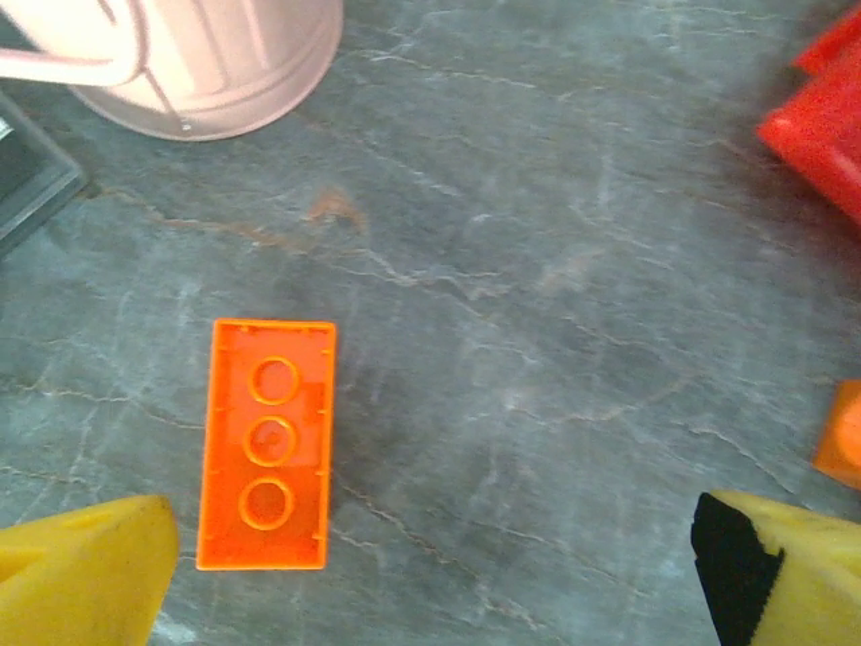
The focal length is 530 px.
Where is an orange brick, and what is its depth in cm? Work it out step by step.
Location: (838, 456)
Opposite edges: (837, 392), (837, 479)
Apparent size = 479 − 392 = 87 px
Actual size ≈ 2.8 cm
Depth = focal length × actual size / apparent size = 530 × 2.8 / 87 = 17.1 cm
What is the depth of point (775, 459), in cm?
17.0
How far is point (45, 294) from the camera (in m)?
0.149
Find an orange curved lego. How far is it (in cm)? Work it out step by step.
Location: (267, 454)
Opposite edges: (260, 569), (273, 321)
Apparent size = √((273 − 260)² + (569 − 321)²) = 248 px
Actual size ≈ 6.4 cm
Depth = focal length × actual size / apparent size = 530 × 6.4 / 248 = 13.7 cm
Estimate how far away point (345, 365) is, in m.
0.157
